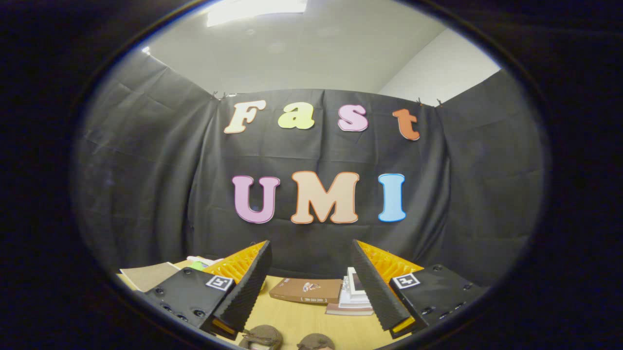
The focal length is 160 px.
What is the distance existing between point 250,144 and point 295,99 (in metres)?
0.50

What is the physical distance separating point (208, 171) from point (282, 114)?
68.9 cm

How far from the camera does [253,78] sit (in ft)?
6.52

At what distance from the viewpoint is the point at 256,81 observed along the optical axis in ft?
6.78

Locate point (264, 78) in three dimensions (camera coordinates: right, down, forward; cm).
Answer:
(-86.0, -196.1, 203.8)

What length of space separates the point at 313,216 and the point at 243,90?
2.80 m

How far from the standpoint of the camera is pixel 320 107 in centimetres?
98.4

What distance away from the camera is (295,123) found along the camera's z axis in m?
0.97

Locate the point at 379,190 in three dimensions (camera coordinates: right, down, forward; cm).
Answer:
(35.1, 6.0, 82.3)

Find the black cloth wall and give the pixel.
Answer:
[146, 184]

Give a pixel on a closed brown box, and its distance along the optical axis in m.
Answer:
[306,290], 0.464 m

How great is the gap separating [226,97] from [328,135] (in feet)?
3.50

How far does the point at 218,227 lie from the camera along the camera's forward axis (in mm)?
844

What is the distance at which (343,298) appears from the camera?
0.40 m

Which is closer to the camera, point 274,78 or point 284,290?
point 284,290

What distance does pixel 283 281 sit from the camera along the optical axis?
557mm

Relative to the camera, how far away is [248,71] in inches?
70.85

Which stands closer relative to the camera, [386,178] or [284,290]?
[284,290]

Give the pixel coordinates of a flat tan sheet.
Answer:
(146, 276)

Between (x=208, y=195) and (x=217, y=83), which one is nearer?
(x=208, y=195)

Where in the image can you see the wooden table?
(302, 328)
